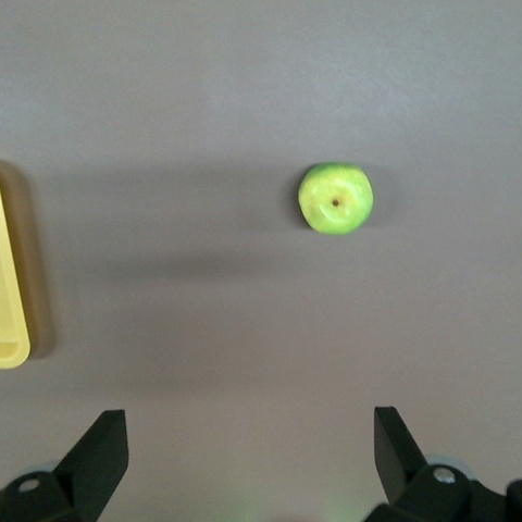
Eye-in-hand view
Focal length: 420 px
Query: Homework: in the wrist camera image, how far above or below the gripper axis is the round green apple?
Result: up by 9.9 cm
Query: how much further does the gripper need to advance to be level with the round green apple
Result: 28.2 cm
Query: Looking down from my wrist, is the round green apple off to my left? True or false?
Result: false
